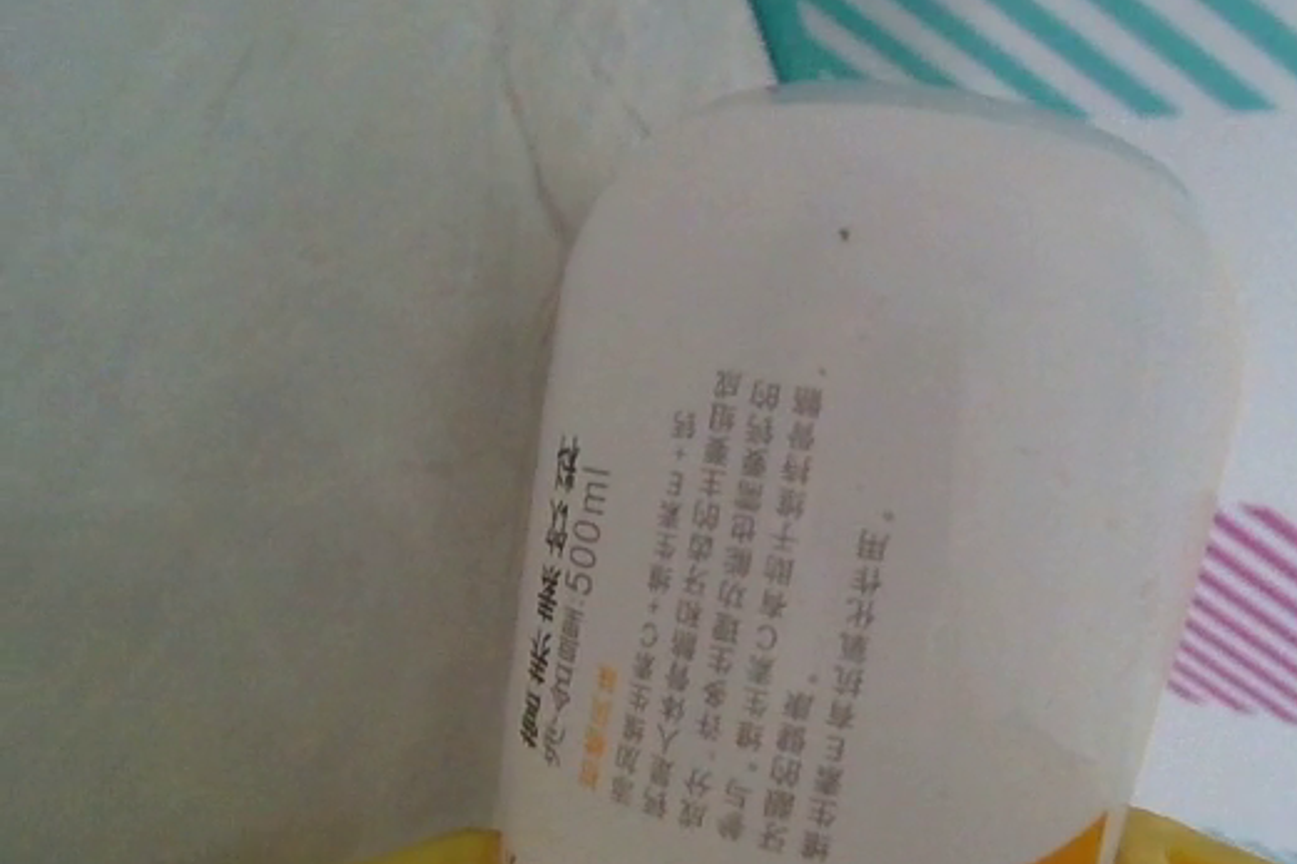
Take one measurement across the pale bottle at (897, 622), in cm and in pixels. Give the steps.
True size ≈ 5.2 cm
Endpoints: (526, 577), (1166, 656)
Size in the image = √((1166 - 526)² + (656 - 577)²) = 645 px
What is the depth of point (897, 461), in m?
0.07
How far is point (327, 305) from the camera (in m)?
0.08
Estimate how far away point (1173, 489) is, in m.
0.07
